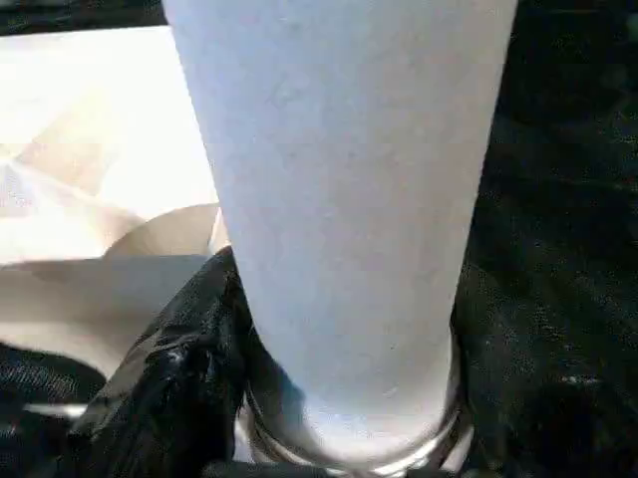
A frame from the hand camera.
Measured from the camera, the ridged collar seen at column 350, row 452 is 9 cm away.
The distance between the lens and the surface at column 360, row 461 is 9 cm.
